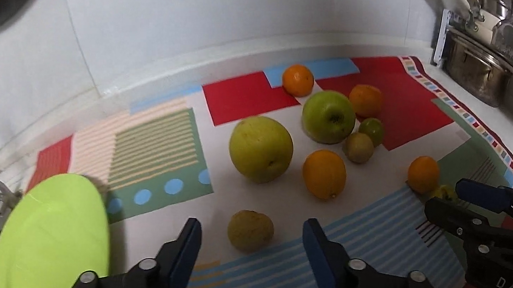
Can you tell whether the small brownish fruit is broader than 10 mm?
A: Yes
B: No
A
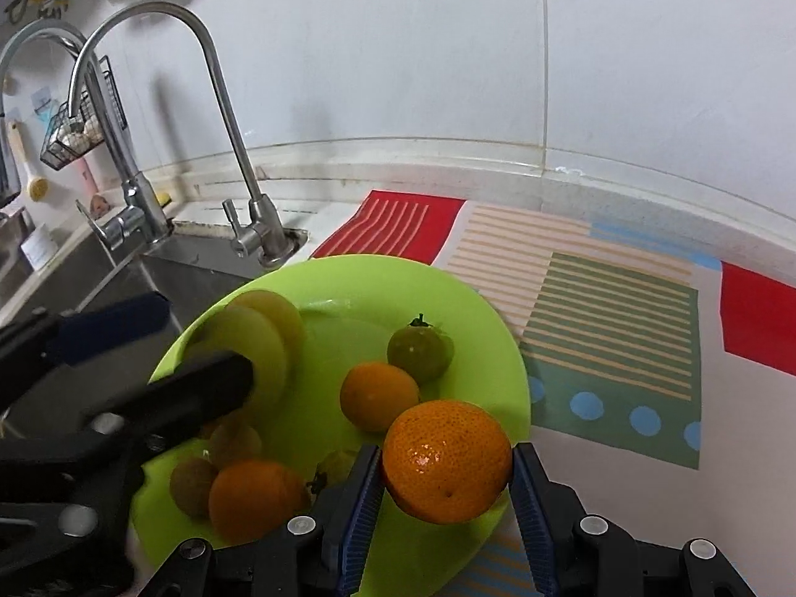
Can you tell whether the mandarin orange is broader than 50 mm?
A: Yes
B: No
B
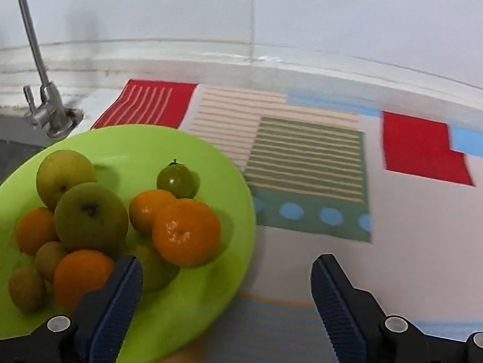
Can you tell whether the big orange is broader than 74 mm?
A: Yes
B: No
B
